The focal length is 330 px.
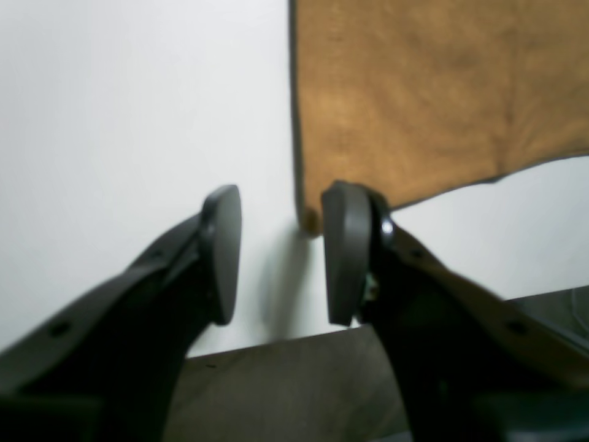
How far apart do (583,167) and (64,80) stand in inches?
9.81

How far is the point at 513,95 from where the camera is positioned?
0.506ft

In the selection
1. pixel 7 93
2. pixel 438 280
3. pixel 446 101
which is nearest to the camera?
pixel 438 280

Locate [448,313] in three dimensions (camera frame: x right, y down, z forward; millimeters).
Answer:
(31, 18, 66)

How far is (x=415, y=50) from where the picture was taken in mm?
135

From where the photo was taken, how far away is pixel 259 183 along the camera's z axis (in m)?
0.134

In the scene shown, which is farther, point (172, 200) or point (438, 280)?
point (172, 200)

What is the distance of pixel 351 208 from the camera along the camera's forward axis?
8.8 cm

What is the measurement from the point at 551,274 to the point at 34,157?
0.883 ft

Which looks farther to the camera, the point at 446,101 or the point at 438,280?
the point at 446,101

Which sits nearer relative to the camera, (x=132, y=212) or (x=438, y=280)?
(x=438, y=280)

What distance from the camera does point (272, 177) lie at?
0.135m

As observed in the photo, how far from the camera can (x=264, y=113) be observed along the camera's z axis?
127mm

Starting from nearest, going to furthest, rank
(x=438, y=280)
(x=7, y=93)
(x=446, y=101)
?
1. (x=438, y=280)
2. (x=7, y=93)
3. (x=446, y=101)

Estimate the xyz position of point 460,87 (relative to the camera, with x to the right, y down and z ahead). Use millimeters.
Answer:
(72, -58, 146)

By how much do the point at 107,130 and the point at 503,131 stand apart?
0.555 feet

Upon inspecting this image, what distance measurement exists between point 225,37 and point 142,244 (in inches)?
3.19

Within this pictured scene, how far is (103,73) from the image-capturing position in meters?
0.109

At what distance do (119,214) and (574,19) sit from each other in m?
0.215

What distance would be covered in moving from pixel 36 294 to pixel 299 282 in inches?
4.02

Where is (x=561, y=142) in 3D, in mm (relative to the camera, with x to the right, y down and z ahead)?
(136, -40, 170)

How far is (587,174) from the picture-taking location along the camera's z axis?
0.619 feet

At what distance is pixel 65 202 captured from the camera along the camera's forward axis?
0.380 ft
